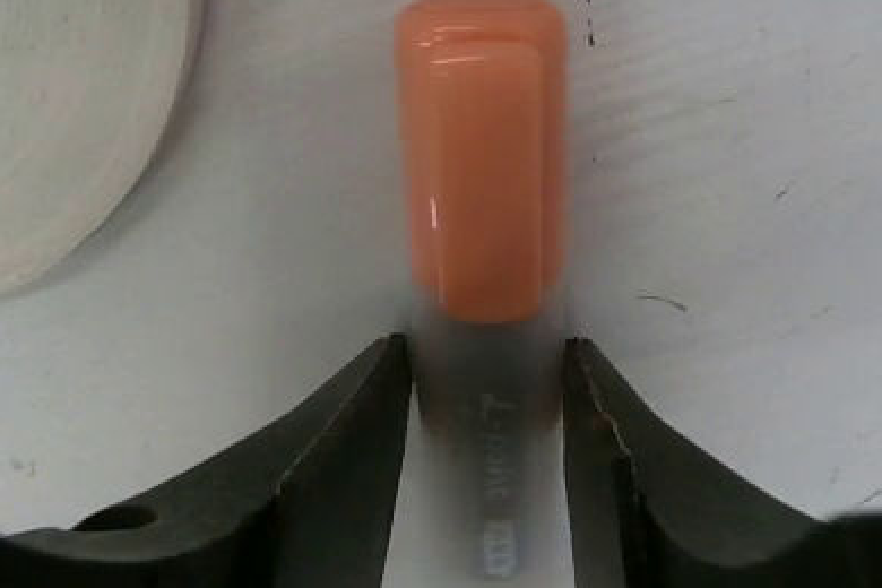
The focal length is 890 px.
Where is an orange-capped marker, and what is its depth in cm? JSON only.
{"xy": [478, 55], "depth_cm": 11.5}
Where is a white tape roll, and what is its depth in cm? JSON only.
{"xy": [10, 102], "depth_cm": 11.8}
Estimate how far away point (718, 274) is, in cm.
15.0
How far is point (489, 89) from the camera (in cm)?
11.7
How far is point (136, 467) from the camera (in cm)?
15.4
